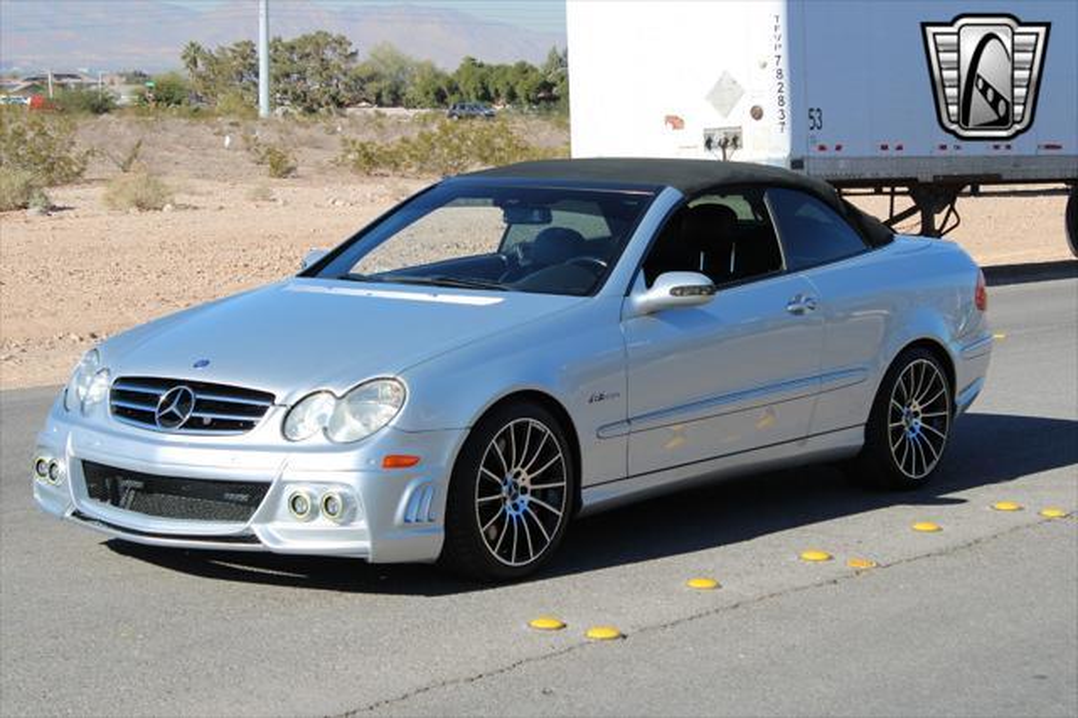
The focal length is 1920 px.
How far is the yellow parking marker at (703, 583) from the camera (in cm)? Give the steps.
Opposite edges: (687, 584), (720, 584)
Real size parallel to the image plane ≈ 12.5 cm
Apparent size = 720 - 687 = 33 px
Depth = focal length · real size / apparent size = 1920 · 12.5 / 33 = 727.3 cm
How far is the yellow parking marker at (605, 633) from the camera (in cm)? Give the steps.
Opposite edges: (585, 635), (624, 635)
Real size parallel to the image plane ≈ 12.9 cm
Apparent size = 624 - 585 = 39 px
Depth = focal length · real size / apparent size = 1920 · 12.9 / 39 = 635.1 cm
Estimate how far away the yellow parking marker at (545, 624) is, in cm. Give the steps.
Opposite edges: (528, 622), (566, 624)
Real size parallel to the image plane ≈ 12.9 cm
Apparent size = √((566 - 528)² + (624 - 622)²) = 38 px
Depth = focal length · real size / apparent size = 1920 · 12.9 / 38 = 651.8 cm
